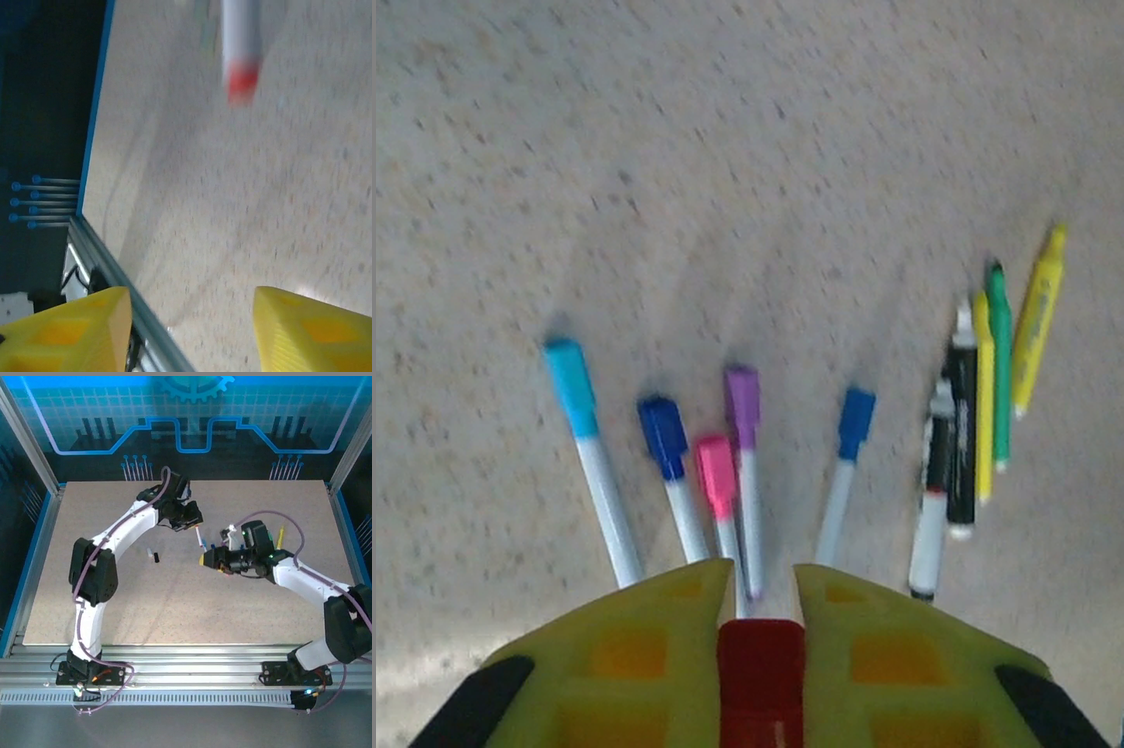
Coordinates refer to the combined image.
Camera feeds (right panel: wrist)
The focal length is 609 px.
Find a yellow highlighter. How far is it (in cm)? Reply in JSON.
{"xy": [1038, 311], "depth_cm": 36.7}
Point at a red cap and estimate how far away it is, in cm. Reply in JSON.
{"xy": [762, 694], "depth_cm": 7.3}
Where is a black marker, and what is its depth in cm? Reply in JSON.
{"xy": [966, 438], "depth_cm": 33.7}
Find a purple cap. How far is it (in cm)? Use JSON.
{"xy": [742, 404], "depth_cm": 25.0}
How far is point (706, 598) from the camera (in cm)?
7.7
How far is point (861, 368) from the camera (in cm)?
30.3
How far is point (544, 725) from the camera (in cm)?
5.8
